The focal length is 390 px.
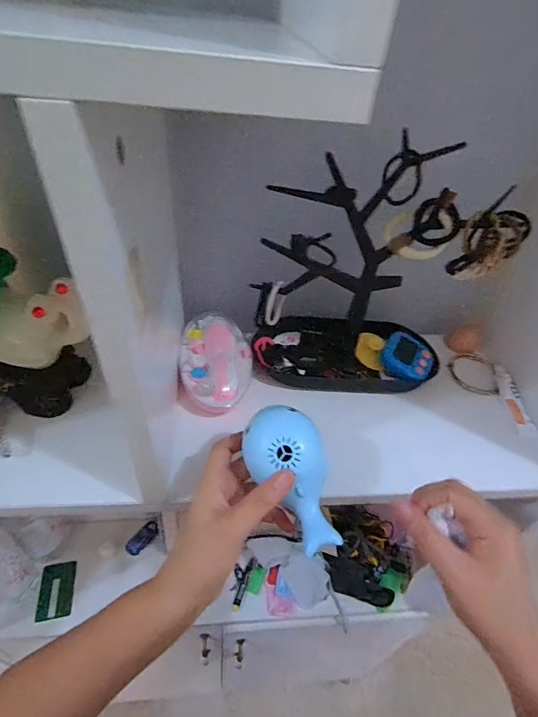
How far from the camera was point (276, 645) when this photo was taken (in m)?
1.223

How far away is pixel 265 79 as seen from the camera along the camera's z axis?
0.292 m

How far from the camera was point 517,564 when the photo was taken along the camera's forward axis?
26.0cm

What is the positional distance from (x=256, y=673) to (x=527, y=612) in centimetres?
122.7

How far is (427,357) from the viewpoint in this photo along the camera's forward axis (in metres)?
0.483

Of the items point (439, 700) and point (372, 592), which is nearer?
point (372, 592)

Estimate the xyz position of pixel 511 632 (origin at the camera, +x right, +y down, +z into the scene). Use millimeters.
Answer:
(156, 176, 253)

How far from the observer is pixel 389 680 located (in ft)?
3.920

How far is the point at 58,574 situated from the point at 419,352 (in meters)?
0.685

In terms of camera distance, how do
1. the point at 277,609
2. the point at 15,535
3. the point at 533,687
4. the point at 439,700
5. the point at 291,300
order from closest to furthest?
the point at 533,687, the point at 291,300, the point at 15,535, the point at 277,609, the point at 439,700

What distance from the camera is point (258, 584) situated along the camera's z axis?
681 millimetres

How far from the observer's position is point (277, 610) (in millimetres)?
663

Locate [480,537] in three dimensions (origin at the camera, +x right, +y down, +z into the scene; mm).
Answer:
(145, 122, 270)

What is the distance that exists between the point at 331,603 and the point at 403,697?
0.818 meters

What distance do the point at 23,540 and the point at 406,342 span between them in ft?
2.091

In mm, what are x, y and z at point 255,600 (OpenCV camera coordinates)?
(-24, 411, 670)

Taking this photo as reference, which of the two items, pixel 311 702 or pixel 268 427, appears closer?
pixel 268 427

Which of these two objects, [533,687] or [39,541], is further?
[39,541]

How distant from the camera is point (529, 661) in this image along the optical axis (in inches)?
9.80

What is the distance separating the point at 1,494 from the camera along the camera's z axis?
347 millimetres

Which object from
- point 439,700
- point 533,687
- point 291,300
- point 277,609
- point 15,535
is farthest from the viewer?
point 439,700

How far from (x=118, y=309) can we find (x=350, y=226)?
0.249 meters

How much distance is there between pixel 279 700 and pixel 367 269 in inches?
53.34
